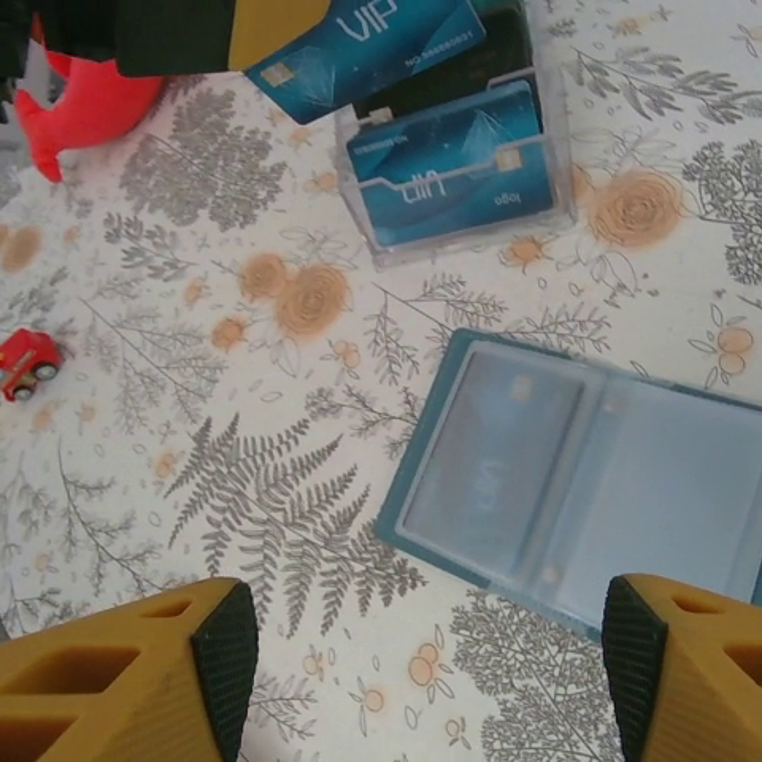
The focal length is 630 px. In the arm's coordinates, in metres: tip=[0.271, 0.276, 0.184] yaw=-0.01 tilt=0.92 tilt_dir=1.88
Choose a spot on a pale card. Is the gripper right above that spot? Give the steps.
Pale card: pixel (489, 461)
Going straight down, the gripper lands at: (601, 627)
Offset right in the image ≈ -0.039 m
Offset up in the image ≈ 0.067 m
Image right, in the arm's axes = (cos(yaw), sin(yaw)) = (cos(-0.01), sin(-0.01)) = (1.000, -0.010)
Image up, in the arm's axes = (-sin(yaw), cos(yaw)) = (0.010, 1.000)
Move = offset right × image right + offset up × image up = -0.039 × (1.000, -0.010) + 0.067 × (0.010, 1.000) = (-0.038, 0.067) m
New position = tip + move = (0.271, 0.276) + (-0.038, 0.067) = (0.233, 0.343) m
Length of the move = √((-0.038)² + 0.067²) = 0.077 m
Lined up (within 0.02 m)? 0.077 ≥ 0.02, so no
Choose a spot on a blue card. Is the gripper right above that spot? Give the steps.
Blue card: pixel (370, 35)
Going straight down, the gripper lands at: (601, 627)
Offset right in the image ≈ -0.041 m
Offset up in the image ≈ 0.193 m
Image right, in the arm's axes = (cos(yaw), sin(yaw)) = (cos(-0.01), sin(-0.01)) = (1.000, -0.010)
Image up, in the arm's axes = (-sin(yaw), cos(yaw)) = (0.010, 1.000)
Move = offset right × image right + offset up × image up = -0.041 × (1.000, -0.010) + 0.193 × (0.010, 1.000) = (-0.039, 0.193) m
New position = tip + move = (0.271, 0.276) + (-0.039, 0.193) = (0.232, 0.469) m
Length of the move = √((-0.039)² + 0.193²) = 0.197 m
Lined up (within 0.02 m)? 0.197 ≥ 0.02, so no
